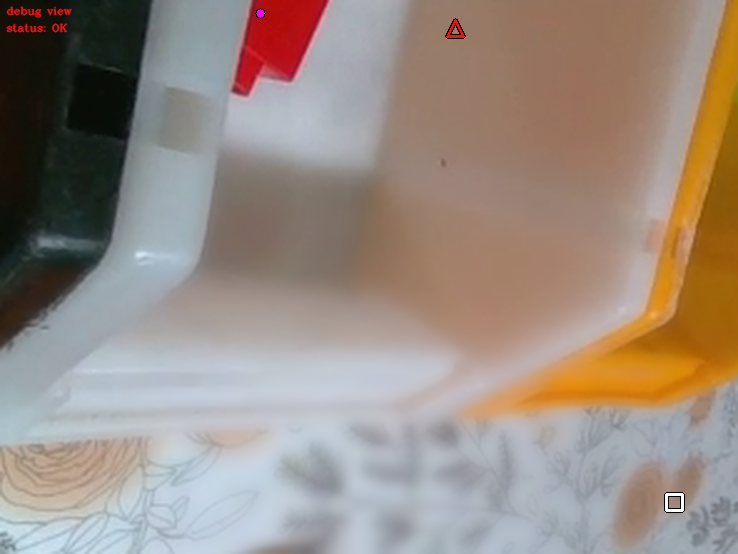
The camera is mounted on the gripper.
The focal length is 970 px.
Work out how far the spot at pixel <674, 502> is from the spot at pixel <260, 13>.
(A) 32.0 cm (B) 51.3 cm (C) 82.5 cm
A
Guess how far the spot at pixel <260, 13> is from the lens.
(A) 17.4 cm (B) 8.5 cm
A
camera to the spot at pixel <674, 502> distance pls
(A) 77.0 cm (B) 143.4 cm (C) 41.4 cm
C
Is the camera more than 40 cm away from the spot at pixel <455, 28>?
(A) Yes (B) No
B
